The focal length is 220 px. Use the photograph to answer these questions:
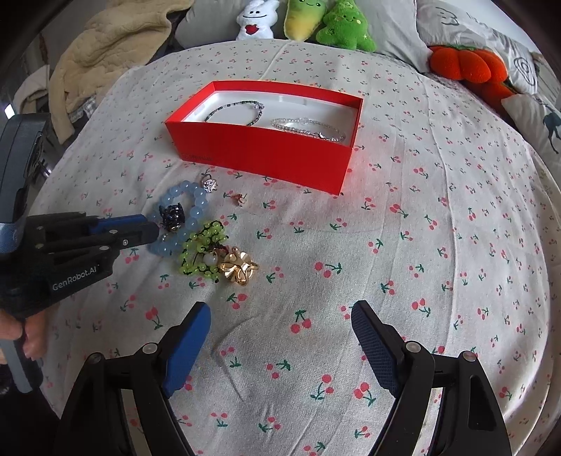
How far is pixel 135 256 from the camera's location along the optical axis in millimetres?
158

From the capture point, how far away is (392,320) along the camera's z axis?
0.131 meters

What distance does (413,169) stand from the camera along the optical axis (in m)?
0.196

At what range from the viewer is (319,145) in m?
0.142

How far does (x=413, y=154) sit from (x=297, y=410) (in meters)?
0.271

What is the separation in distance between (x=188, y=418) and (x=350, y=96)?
29.8 cm

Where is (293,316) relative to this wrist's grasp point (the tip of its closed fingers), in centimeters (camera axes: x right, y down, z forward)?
(0.7, 0.9, 0.7)

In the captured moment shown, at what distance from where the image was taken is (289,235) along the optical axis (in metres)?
0.162

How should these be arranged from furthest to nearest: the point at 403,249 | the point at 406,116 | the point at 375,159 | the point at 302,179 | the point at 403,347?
the point at 406,116
the point at 375,159
the point at 302,179
the point at 403,249
the point at 403,347

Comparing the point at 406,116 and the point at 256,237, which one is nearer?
the point at 256,237

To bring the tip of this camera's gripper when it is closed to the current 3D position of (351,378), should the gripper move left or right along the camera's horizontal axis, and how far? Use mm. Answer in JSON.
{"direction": "right", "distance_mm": 43}

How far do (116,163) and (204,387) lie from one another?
0.282 m

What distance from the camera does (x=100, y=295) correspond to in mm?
137

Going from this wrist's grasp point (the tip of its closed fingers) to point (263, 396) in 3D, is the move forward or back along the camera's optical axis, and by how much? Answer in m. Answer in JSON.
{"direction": "back", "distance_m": 0.023}

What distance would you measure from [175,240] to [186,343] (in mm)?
111

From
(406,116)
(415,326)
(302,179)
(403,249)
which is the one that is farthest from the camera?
(406,116)

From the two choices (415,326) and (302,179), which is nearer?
(415,326)

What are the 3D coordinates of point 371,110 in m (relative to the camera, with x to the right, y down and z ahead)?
(0.129, -0.197, 0.246)

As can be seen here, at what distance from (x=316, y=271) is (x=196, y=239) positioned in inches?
3.68

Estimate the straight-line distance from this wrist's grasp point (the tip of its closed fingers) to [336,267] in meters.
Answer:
0.048

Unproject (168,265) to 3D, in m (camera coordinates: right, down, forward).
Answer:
(-0.090, 0.014, 0.155)

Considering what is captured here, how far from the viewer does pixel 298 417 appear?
0.323ft

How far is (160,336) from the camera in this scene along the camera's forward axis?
12.7 centimetres

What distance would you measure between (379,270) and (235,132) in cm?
15.6

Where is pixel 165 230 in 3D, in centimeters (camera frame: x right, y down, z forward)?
(-10.3, -1.4, 17.1)

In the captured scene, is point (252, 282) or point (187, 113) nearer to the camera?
point (252, 282)

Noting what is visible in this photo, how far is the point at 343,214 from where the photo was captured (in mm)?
170
